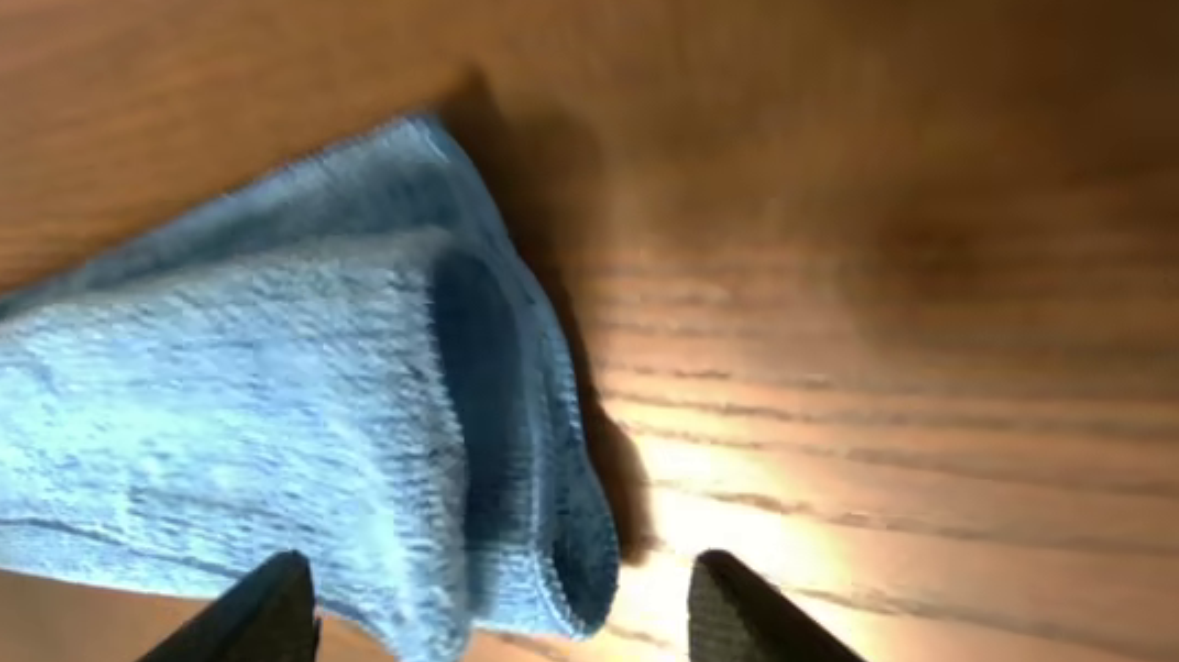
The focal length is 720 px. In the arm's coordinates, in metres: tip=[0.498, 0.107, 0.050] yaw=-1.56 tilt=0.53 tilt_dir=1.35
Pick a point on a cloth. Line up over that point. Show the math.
Cloth: at (271, 388)
Where the gripper would land: (638, 442)
Error right in the image ≈ -0.076 m
Error up in the image ≈ 0.005 m
Image right, in the arm's axes = (cos(yaw), sin(yaw)) = (cos(-1.56), sin(-1.56)) = (0.011, -1.000)
Image up, in the arm's axes = (-sin(yaw), cos(yaw)) = (1.000, 0.011)
Move = error right * image right + error up * image up = -0.076 * (0.011, -1.000) + 0.005 * (1.000, 0.011) = (0.004, 0.076) m
Target = tip + move = (0.498, 0.107) + (0.004, 0.076) = (0.502, 0.183) m
Length of the move = sqrt(0.004^2 + 0.076^2) = 0.076 m
Lined up before moving (within 0.02 m)? 0.076 >= 0.02, so no
